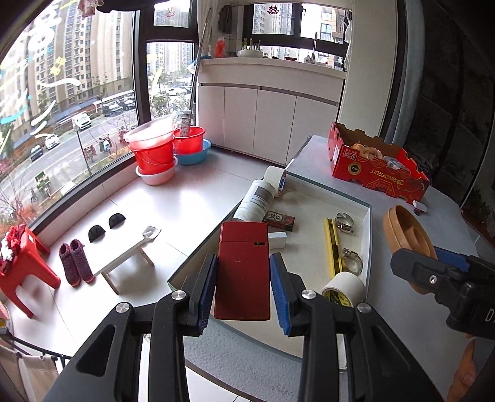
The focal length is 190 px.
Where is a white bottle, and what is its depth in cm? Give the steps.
Location: (258, 201)
Edge pixels: (244, 197), (267, 210)
Span in the image = √((267 − 244)² + (210 − 197)²) = 26 px
Physical span ≈ 3.7 cm
Distance from the camera = focal length × physical span ÷ span in the image = 190 × 3.7 ÷ 26 = 27.0 cm
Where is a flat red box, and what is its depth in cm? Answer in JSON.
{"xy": [243, 272], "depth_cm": 11.3}
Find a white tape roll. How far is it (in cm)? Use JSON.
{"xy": [278, 179], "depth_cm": 30.6}
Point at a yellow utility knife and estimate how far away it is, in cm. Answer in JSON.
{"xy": [333, 244], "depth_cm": 25.4}
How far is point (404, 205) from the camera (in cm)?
36.3
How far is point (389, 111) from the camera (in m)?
0.700
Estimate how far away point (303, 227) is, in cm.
28.8
